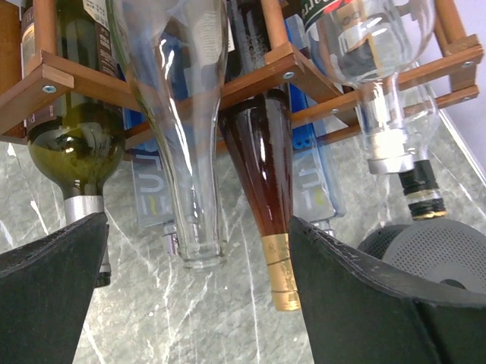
(1) how far forward must the claw go to be level with the grey perforated disc at (440, 249)
Solution: Approx. 10.7 cm.
(2) What is the projected distance from the fingertips to the dark wine bottle at (75, 128) along the approach direction?
Solution: Approx. 10.4 cm.
(3) Please report the distance between the fingertips and the wine rack at (58, 76).
Solution: Approx. 12.4 cm.
(4) Is the target, the dark wine bottle at (75, 128), left or right of where the fingers are?
Solution: Left.
